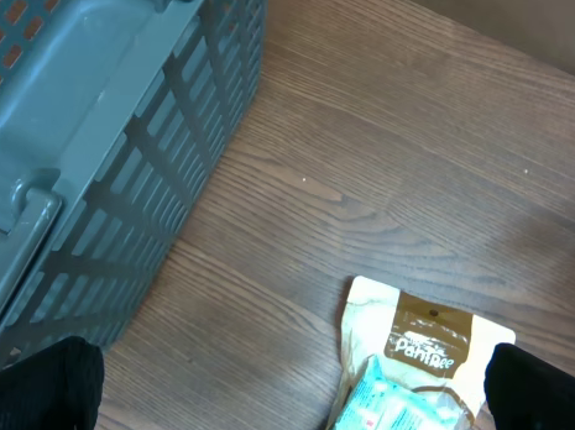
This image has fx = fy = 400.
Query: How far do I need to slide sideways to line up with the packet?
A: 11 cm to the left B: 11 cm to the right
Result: B
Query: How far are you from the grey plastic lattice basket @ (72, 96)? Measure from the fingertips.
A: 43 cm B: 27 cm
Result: A
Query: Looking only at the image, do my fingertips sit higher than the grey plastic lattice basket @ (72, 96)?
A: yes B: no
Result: B
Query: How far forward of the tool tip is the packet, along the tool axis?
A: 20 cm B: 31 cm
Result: A
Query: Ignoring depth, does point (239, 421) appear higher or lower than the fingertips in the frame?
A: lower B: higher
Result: A
